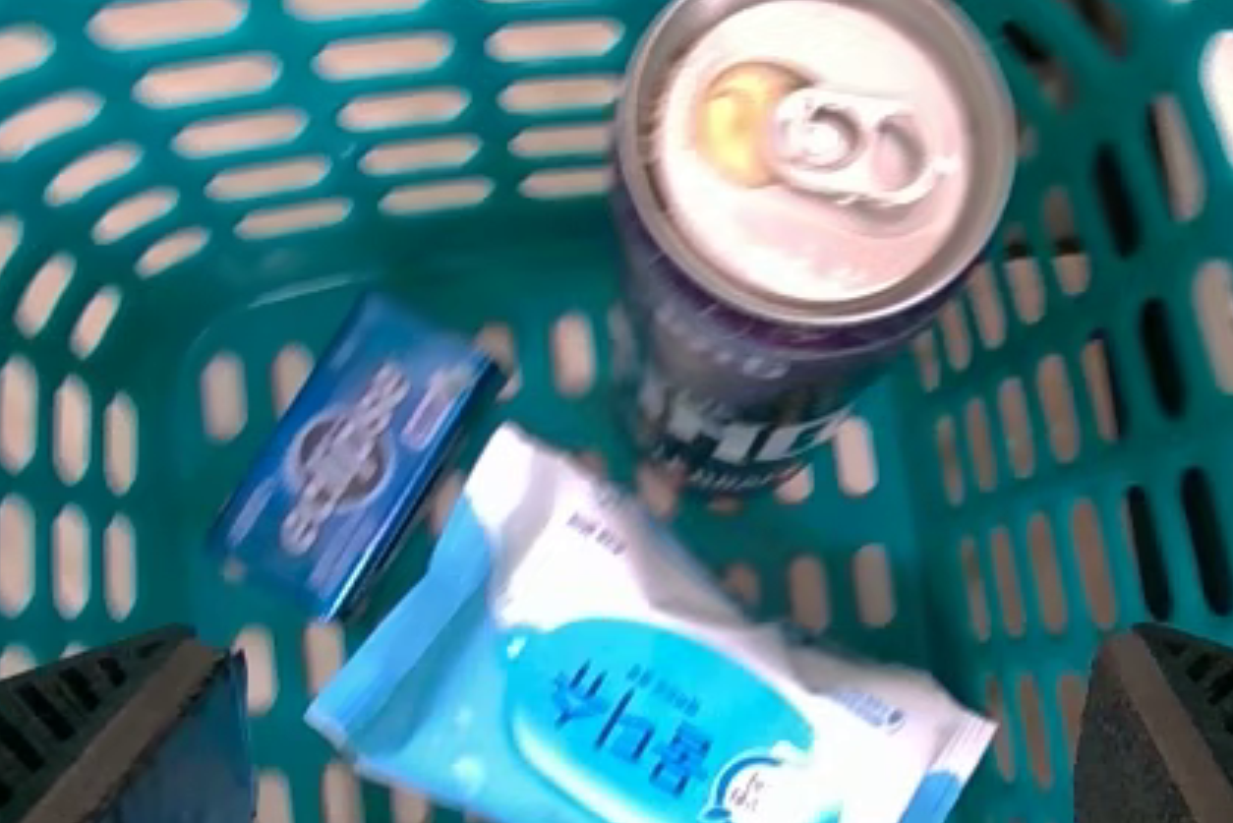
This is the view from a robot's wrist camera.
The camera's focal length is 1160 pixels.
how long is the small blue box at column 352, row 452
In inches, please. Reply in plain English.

About 3.0 inches, I think.

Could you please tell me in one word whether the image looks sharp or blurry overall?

Blurry

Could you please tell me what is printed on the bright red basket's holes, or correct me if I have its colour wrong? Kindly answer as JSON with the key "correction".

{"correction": "The basket is not red; it is teal green, and its holes are just openings."}

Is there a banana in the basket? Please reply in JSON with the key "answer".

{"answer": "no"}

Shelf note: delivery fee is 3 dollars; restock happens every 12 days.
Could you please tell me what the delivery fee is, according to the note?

3 dollars

